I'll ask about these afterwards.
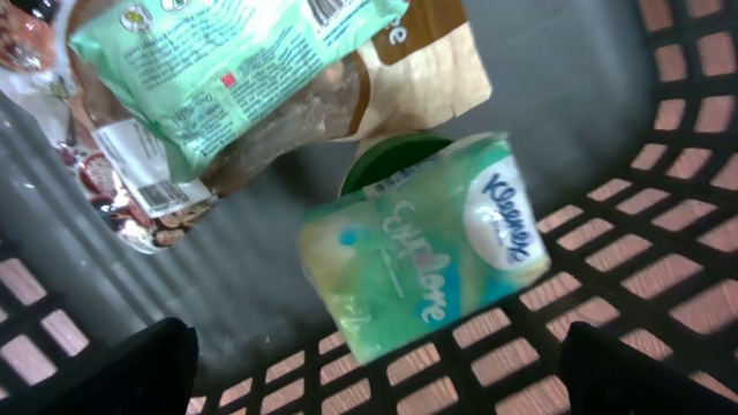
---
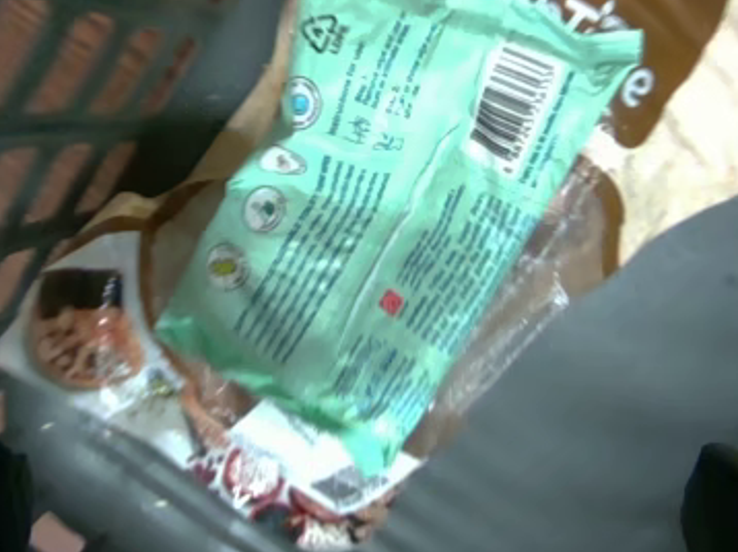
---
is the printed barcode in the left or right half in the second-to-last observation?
left
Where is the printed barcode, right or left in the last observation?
right
